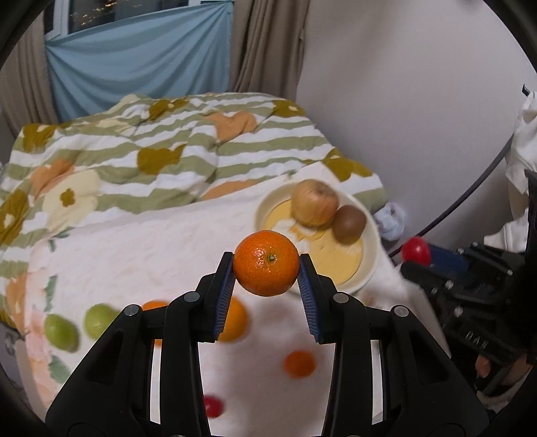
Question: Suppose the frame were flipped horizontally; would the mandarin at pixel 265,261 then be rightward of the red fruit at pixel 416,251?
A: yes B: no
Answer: A

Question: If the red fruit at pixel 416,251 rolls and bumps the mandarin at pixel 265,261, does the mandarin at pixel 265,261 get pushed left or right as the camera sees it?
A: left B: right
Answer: A

